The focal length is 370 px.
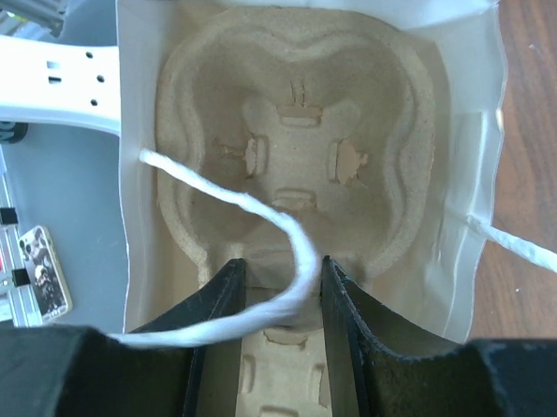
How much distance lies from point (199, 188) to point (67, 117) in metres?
0.194

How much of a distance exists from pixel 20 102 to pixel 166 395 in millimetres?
270

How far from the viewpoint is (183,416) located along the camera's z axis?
6.4 centimetres

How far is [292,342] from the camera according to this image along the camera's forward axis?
0.175 meters

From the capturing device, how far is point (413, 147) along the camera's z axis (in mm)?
134

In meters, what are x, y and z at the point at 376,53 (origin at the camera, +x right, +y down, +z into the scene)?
(0.035, -0.055, 0.131)

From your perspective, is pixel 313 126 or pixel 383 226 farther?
pixel 313 126

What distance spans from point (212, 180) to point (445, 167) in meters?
0.092

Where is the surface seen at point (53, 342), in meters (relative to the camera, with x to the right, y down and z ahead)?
(-0.020, 0.012, 0.033)

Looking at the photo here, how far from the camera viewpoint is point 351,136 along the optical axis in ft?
0.543

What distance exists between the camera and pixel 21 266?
636mm

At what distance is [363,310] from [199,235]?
77mm

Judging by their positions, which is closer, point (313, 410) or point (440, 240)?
point (440, 240)

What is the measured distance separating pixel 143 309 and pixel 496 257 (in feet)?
1.015

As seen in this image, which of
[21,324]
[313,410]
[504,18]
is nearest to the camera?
[313,410]

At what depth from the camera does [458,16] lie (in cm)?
11.8

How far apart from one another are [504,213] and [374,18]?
0.880ft

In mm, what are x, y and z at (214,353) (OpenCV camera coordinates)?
(-14, 32, 81)

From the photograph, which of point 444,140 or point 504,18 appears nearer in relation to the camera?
point 444,140

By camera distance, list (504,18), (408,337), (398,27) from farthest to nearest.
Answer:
(504,18) > (398,27) > (408,337)

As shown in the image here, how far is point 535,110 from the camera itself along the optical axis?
31.1 centimetres

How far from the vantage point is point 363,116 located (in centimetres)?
15.6

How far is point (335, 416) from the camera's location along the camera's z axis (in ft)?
0.344
